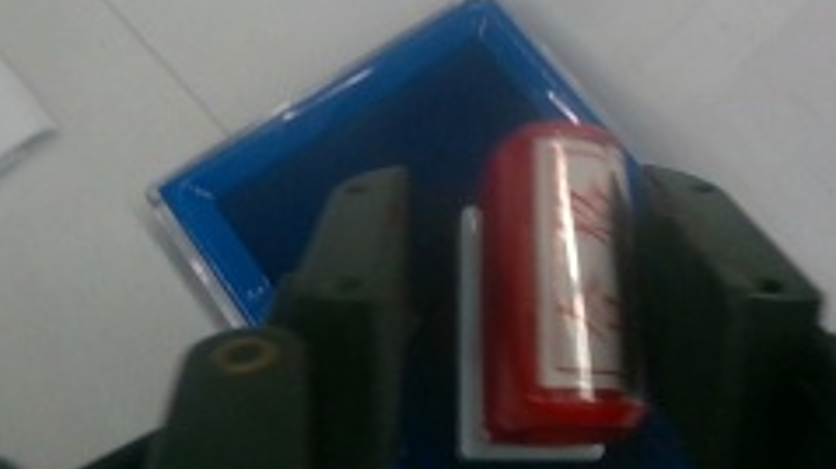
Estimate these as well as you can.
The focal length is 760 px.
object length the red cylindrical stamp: 43 mm.
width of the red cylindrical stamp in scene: 17 mm.
